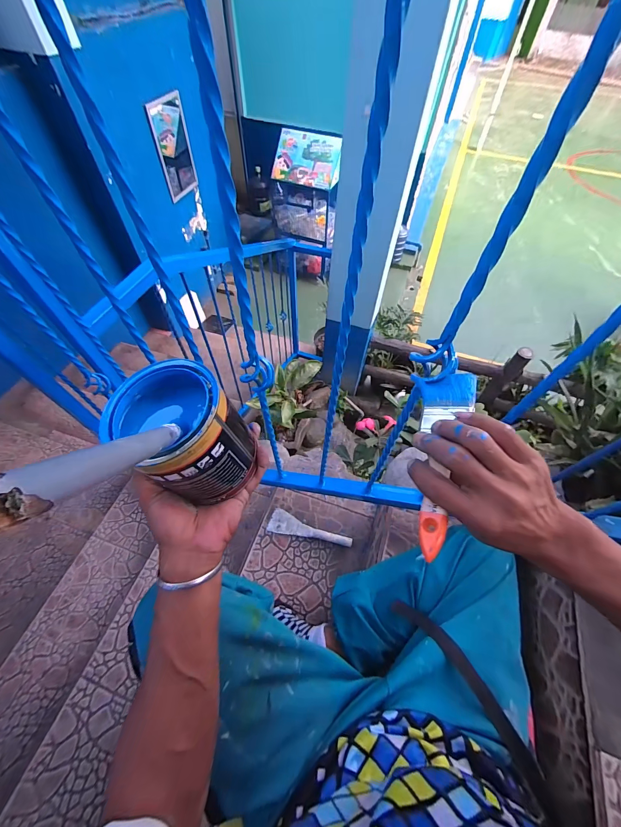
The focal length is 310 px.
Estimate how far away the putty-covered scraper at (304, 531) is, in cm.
88.0
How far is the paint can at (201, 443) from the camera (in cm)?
32.1
